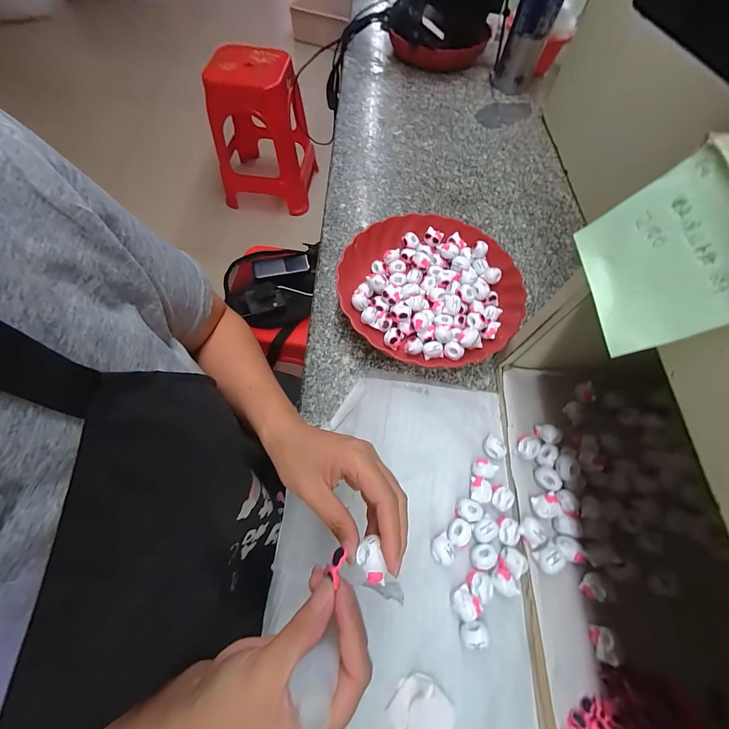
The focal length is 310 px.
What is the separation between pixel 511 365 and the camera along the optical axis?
0.389 metres

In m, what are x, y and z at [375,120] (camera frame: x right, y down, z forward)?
(0.023, -0.515, 0.661)

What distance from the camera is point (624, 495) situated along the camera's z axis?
32.3 cm

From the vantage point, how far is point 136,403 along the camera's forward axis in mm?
182

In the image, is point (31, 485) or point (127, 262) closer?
point (31, 485)

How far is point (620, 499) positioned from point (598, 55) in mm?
740

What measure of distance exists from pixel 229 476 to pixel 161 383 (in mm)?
87

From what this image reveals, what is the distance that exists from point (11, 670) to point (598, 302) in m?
0.357

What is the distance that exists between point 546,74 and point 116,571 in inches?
46.04

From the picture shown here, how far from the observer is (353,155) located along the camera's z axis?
0.603 meters

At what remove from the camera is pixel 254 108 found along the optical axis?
4.228 feet

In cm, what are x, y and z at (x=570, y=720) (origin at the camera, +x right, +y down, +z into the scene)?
(17.0, 29.3, 25.9)

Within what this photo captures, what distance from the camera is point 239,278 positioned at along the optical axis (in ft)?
2.366

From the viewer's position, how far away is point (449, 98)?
27.98 inches

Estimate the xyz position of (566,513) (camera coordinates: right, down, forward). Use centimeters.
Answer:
(20.5, 15.1, 31.9)

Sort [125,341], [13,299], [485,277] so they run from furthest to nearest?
[485,277], [125,341], [13,299]

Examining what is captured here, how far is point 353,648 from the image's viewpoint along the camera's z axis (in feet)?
0.554

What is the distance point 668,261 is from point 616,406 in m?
0.256

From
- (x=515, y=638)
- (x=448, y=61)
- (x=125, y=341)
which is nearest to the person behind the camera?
(x=125, y=341)

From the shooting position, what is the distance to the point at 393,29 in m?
0.730

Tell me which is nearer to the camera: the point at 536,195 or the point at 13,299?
the point at 13,299

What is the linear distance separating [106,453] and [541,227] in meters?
0.644

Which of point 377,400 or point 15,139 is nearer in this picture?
point 15,139
